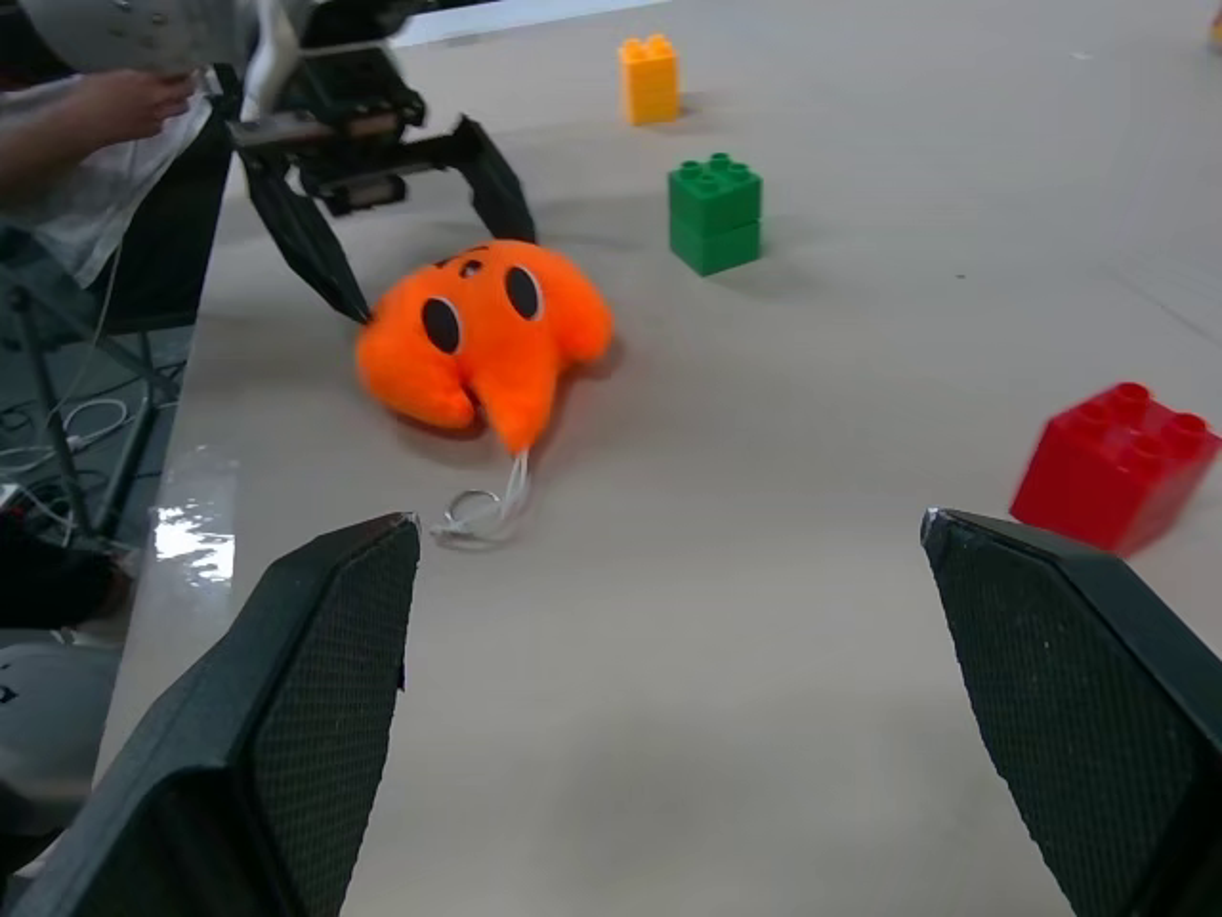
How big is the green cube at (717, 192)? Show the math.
Actual span ≈ 3.9 cm
Endpoints: (669, 198), (760, 188)
Span in the image = √((760 - 669)² + (198 - 188)²) = 92 px
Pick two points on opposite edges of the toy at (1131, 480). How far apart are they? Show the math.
Actual span ≈ 4.3 cm
Endpoints: (1044, 433), (1182, 508)
Span in the image = √((1182 - 1044)² + (508 - 433)²) = 157 px
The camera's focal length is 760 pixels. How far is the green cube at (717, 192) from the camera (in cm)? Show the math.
Distance = focal length × actual span / span in the image = 760 × 3.9 / 92 = 32.2 cm
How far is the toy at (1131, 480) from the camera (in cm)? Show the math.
Distance = focal length × actual span / span in the image = 760 × 4.3 / 157 = 20.8 cm
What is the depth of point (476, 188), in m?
0.34
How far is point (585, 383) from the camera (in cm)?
28.7
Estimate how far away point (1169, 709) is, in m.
0.06
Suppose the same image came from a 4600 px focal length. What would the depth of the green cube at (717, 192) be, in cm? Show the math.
Distance = focal length × actual span / span in the image = 4600 × 3.9 / 92 = 195.0 cm
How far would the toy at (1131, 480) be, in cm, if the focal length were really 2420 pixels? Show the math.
Distance = focal length × actual span / span in the image = 2420 × 4.3 / 157 = 66.3 cm
